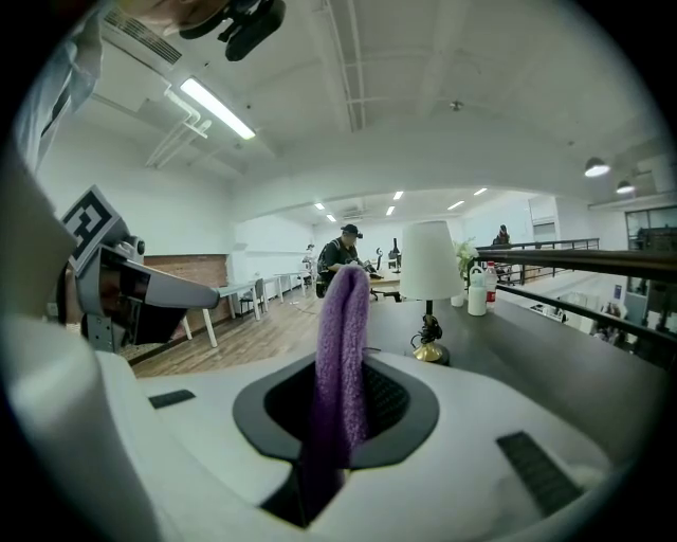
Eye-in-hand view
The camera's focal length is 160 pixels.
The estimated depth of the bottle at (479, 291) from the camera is 55 cm.
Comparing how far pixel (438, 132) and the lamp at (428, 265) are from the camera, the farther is pixel (438, 132).
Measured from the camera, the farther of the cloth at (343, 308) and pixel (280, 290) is pixel (280, 290).
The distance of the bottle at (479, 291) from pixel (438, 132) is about 316 cm.
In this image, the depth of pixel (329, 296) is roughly 10 cm.
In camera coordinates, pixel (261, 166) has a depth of 279 cm.
